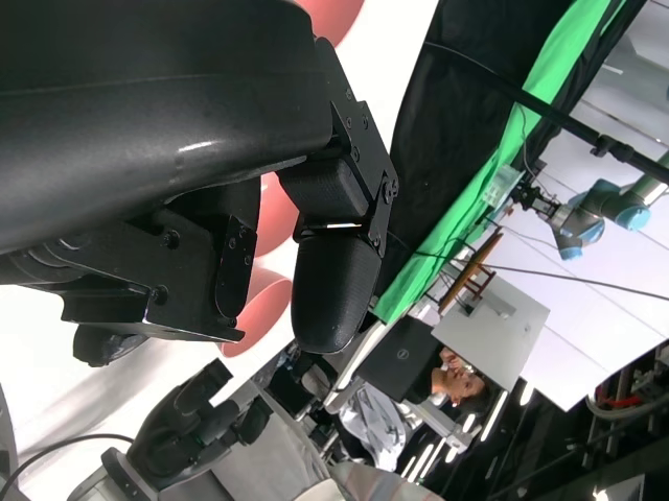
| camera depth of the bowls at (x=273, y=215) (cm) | 39.6 |
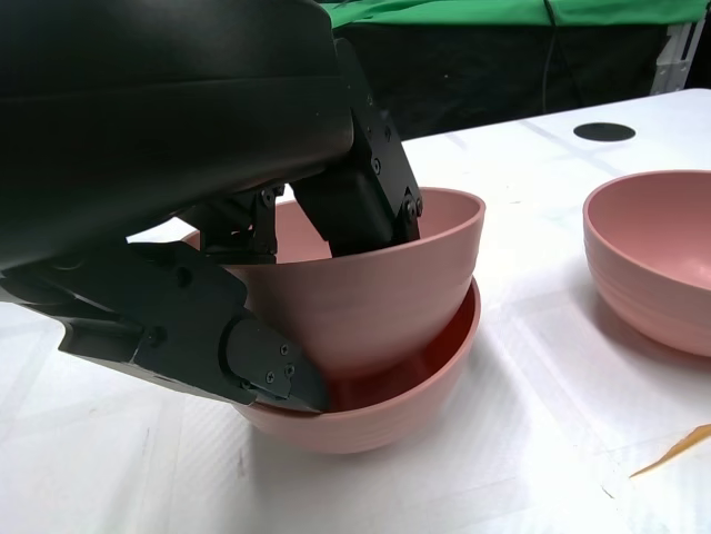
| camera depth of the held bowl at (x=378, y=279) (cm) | 11.9 |
